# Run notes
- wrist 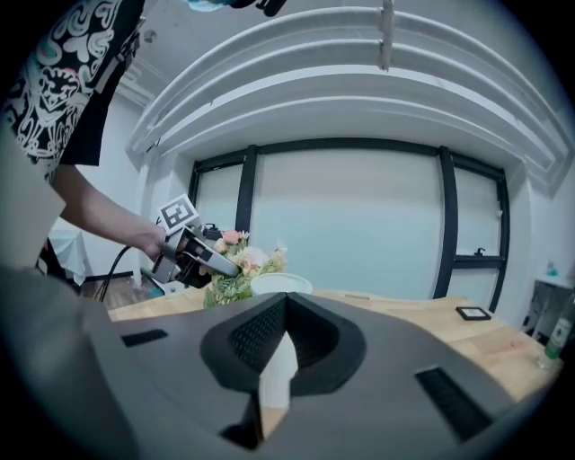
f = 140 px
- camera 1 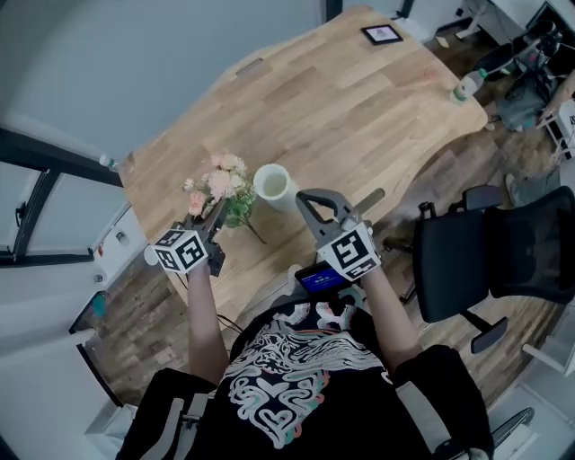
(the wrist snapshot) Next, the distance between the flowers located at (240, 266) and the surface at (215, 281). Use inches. 2.2 inches
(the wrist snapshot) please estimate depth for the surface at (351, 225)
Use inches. 38.0 inches
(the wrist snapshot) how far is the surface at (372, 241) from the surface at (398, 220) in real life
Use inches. 10.3 inches
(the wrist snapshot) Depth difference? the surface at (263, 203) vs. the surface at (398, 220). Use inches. 14.8 inches
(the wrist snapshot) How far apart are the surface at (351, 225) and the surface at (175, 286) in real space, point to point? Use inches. 90.8 inches
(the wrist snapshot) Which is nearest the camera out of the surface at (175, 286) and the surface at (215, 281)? the surface at (215, 281)
